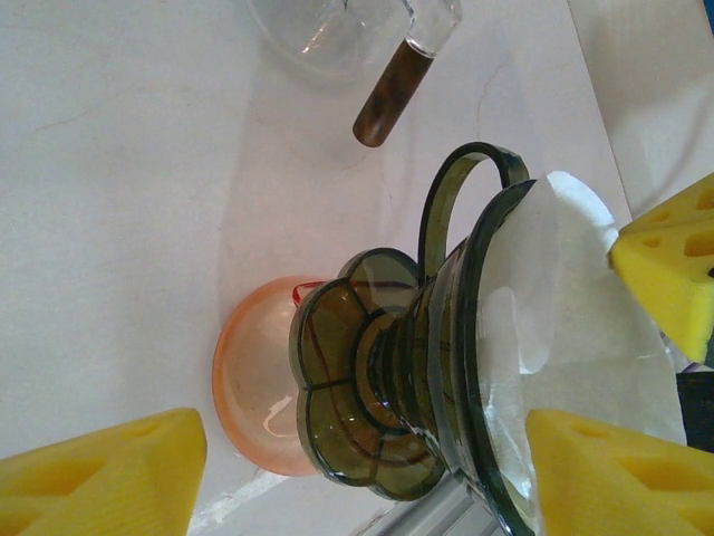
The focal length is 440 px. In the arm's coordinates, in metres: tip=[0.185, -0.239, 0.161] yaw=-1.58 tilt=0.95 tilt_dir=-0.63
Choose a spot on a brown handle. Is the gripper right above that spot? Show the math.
Brown handle: at (405, 72)
Going straight down, the gripper lands at: (168, 410)
Offset right in the picture ≈ 0.082 m
Offset up in the picture ≈ 0.174 m
Picture right, in the arm's axes = (cos(yaw), sin(yaw)) = (cos(-1.58), sin(-1.58)) = (-0.009, -1.000)
Picture up, in the arm's axes = (-sin(yaw), cos(yaw)) = (1.000, -0.009)
Move = offset right × picture right + offset up × picture up = 0.082 × (-0.009, -1.000) + 0.174 × (1.000, -0.009) = (0.173, -0.084) m
New position = tip + move = (0.185, -0.239) + (0.173, -0.084) = (0.358, -0.323) m
Length of the move = √(0.173² + (-0.084)²) = 0.192 m
Lined up (within 0.02 m)? 0.192 ≥ 0.02, so no
